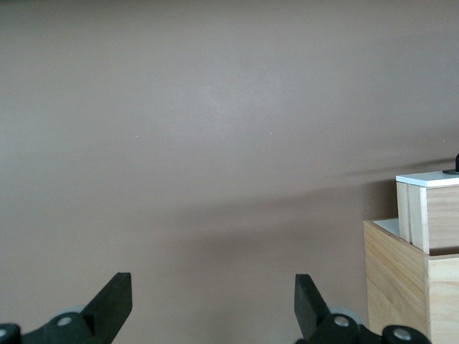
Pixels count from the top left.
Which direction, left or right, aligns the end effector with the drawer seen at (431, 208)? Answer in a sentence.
That's right.

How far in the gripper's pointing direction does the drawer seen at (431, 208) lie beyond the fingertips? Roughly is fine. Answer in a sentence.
It's 232 mm.

